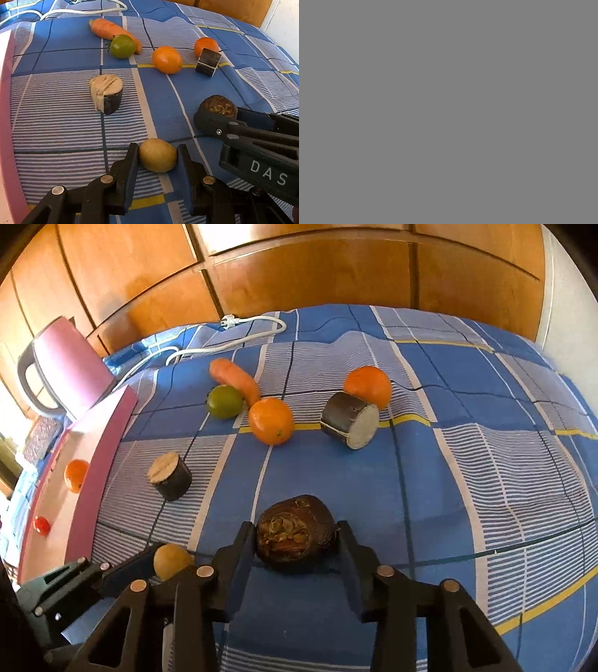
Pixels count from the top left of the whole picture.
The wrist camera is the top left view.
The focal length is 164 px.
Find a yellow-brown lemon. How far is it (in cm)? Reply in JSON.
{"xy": [157, 159], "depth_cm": 10.9}
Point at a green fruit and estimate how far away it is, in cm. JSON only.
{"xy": [121, 46], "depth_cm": 19.2}
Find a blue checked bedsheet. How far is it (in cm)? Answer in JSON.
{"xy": [65, 112], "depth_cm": 13.7}
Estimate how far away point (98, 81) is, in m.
0.139
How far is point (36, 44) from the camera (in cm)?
19.9
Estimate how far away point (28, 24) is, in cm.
19.9
